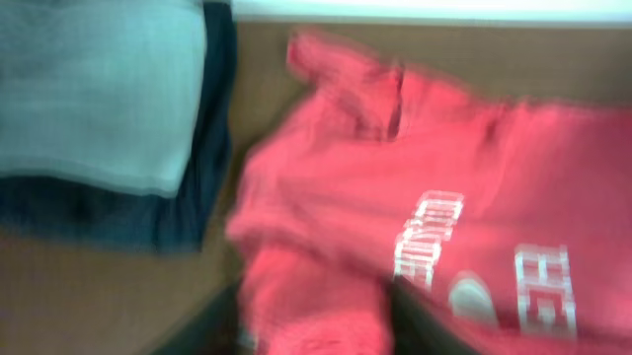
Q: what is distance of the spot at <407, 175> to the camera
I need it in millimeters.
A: That's 313 mm.
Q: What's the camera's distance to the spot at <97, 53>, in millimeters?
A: 238 mm.
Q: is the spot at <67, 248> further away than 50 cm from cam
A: no
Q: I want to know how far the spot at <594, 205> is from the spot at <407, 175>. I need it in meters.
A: It comes to 0.189 m.
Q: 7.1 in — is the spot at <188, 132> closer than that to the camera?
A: no
